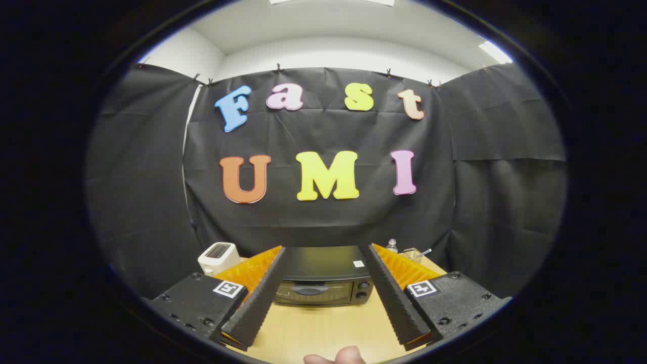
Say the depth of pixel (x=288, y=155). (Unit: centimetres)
about 90.7 cm
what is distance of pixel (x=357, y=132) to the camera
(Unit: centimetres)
about 95.5 cm
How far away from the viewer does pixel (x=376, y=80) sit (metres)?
about 0.960 m
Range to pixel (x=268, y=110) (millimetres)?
about 890 mm
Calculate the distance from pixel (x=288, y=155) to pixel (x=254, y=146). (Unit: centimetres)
about 22.1 cm
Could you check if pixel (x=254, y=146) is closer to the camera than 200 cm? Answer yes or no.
yes
